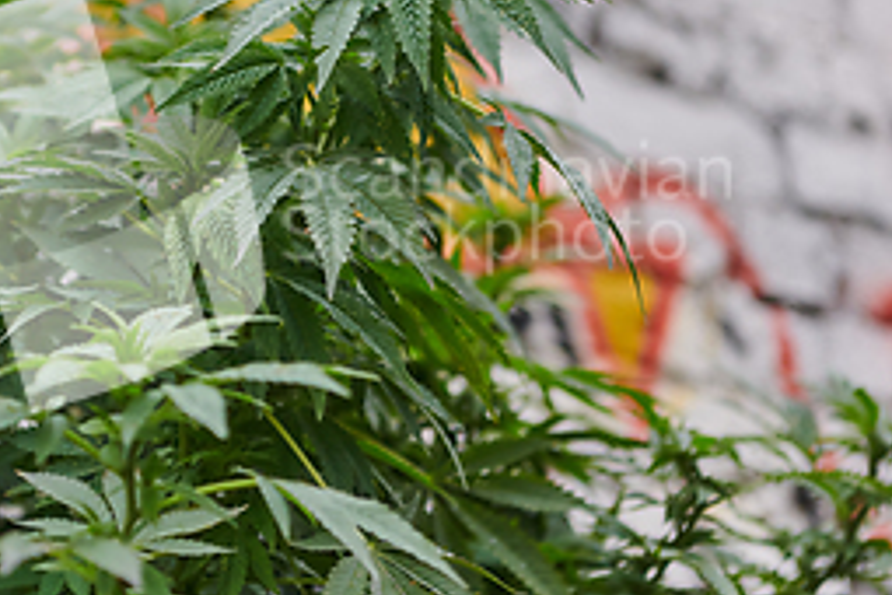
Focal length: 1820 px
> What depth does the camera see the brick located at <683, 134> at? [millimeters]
1837 mm or so.
